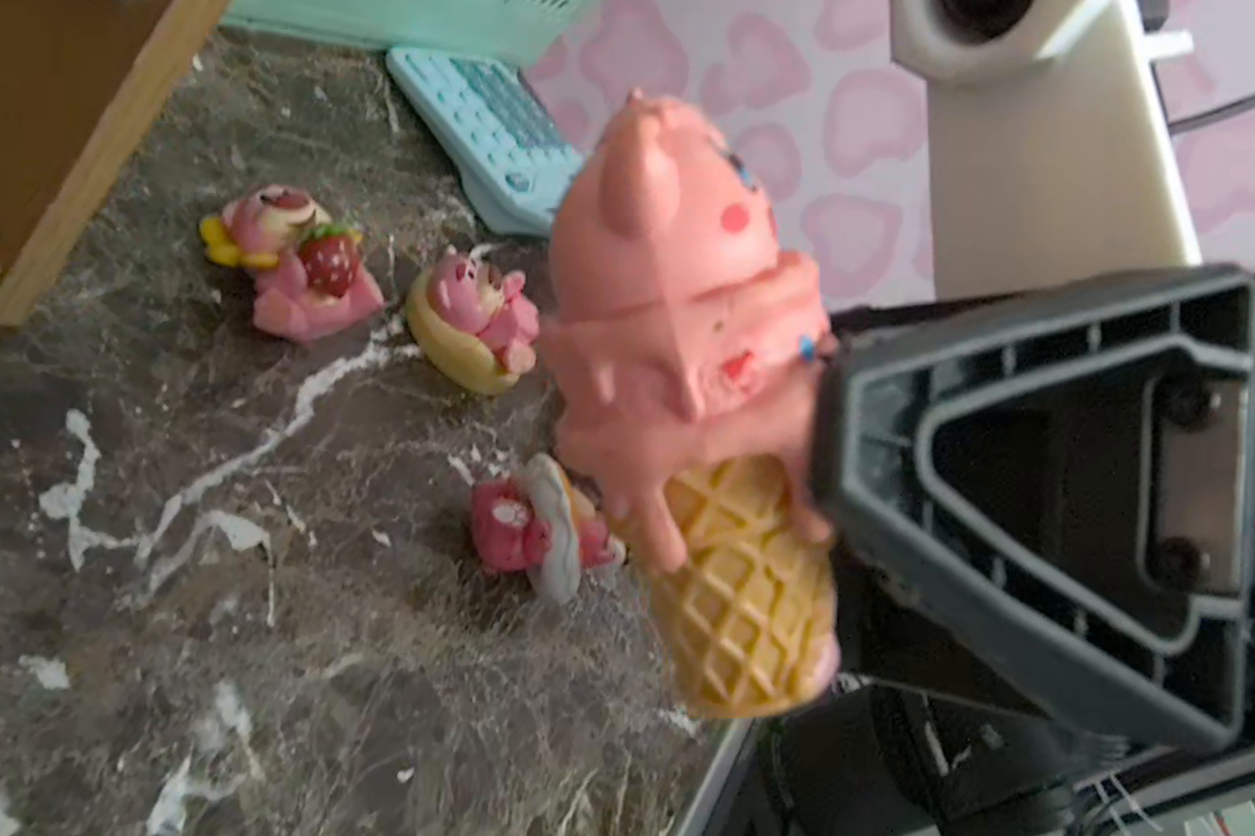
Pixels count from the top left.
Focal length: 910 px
[request] Suppose the fingers open to 3 centimetres. Is the plastic toy @ x=468, y=307 narrow enough to slip between them?
[reply] No
[request] With fingers that open to 4 centimetres, is the ice-cream-cone toy @ x=684, y=341 too wide for the gripper to close around it?
[reply] No
[request] Relative to the ice-cream-cone toy @ x=684, y=341, how far left/right, up/down and forward/back is the plastic toy @ x=468, y=307, using the camera's directions? (Unit: centimeters)
[reply] 7 left; 5 up; 29 forward
